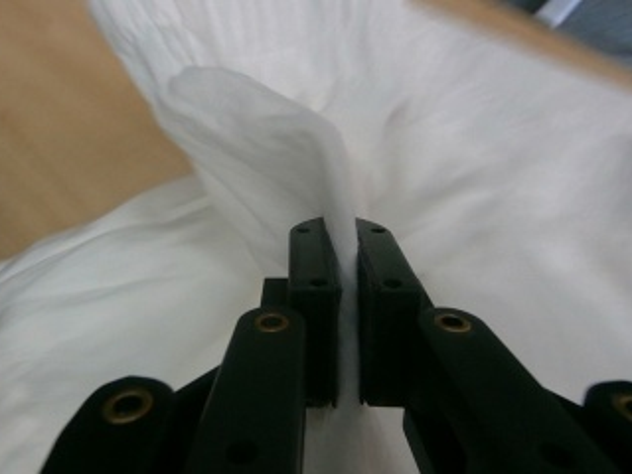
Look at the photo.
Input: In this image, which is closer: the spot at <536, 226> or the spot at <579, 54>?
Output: spot at <536, 226>
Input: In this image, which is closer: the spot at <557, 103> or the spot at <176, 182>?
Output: spot at <176, 182>
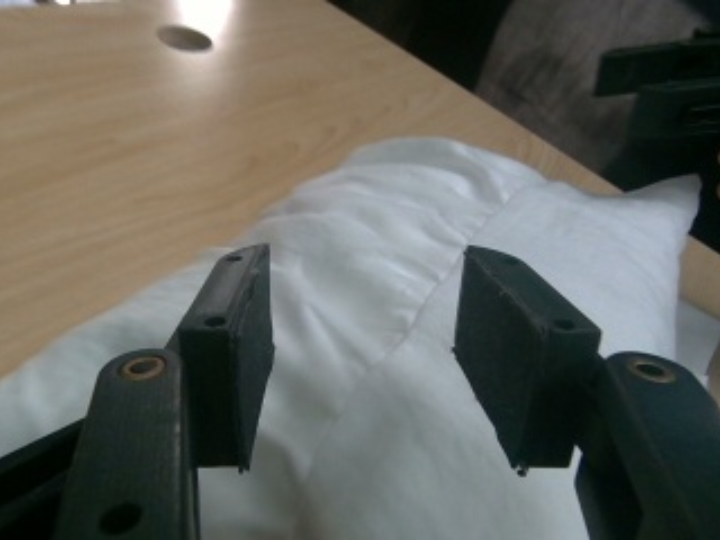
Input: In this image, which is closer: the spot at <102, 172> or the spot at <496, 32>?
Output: spot at <102, 172>
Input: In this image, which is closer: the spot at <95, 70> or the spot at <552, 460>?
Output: spot at <552, 460>
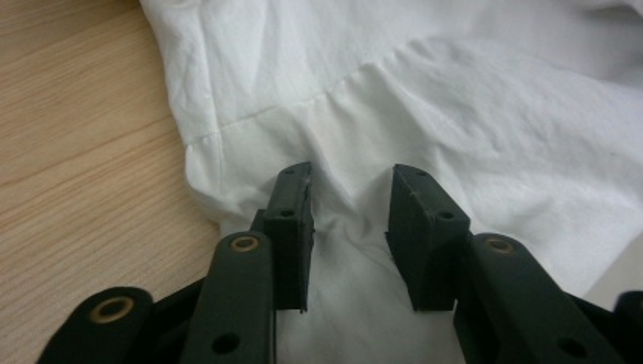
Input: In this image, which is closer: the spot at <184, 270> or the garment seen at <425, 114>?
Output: spot at <184, 270>
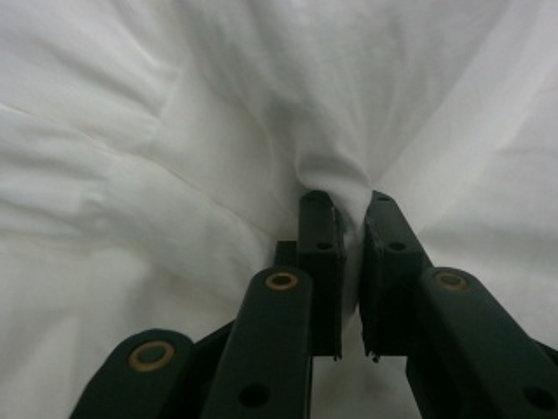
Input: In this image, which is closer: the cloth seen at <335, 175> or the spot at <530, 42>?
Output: cloth seen at <335, 175>
